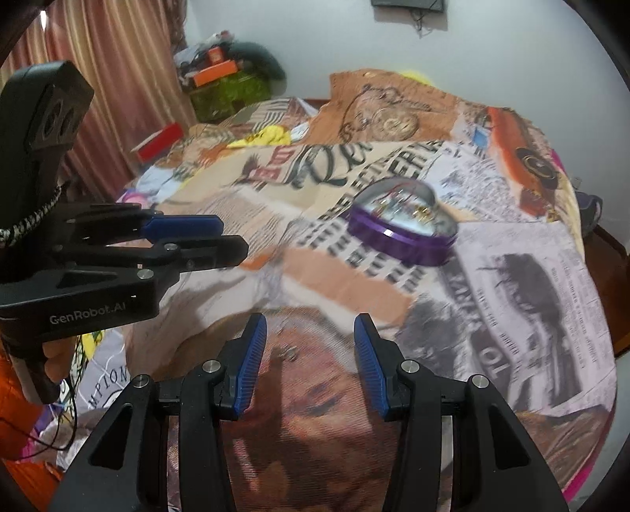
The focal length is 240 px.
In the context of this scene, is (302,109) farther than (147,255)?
Yes

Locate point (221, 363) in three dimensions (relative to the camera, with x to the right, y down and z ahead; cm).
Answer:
(-2.9, 3.6, 7.5)

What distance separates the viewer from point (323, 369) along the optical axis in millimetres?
133

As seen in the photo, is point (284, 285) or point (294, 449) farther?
point (284, 285)

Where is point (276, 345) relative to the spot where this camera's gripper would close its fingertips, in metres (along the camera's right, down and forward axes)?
(-0.021, 0.019, 0.021)

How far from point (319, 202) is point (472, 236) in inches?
7.20

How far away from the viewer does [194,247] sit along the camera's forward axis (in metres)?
0.12

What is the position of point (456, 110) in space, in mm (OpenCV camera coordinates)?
(468, -469, 547)

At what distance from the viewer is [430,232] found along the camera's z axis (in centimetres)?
20.0

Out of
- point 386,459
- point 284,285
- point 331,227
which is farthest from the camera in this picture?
point 331,227

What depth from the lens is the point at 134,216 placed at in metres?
0.13

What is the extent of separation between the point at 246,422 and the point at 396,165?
33.7 cm

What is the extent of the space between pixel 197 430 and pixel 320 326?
0.12 metres

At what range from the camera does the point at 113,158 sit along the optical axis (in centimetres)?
117.3

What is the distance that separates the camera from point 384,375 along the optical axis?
0.07 meters

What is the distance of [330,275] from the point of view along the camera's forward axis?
0.19 meters

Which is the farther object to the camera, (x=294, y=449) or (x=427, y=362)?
(x=427, y=362)

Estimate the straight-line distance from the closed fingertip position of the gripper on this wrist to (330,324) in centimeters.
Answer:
3.2

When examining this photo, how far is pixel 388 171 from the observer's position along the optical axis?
1.001 feet

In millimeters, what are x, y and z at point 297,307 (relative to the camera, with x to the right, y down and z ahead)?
(-7, 33, 172)

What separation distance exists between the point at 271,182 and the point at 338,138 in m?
0.35

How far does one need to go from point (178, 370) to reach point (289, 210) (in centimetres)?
20.4

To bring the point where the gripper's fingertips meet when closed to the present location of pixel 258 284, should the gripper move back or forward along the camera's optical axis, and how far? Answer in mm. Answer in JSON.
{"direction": "forward", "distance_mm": 62}

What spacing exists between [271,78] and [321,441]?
1970 millimetres

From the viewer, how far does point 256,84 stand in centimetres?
137.5

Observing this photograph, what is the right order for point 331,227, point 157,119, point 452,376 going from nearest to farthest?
1. point 452,376
2. point 331,227
3. point 157,119

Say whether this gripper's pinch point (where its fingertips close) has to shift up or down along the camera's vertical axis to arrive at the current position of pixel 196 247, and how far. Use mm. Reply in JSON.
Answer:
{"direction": "up", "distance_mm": 43}
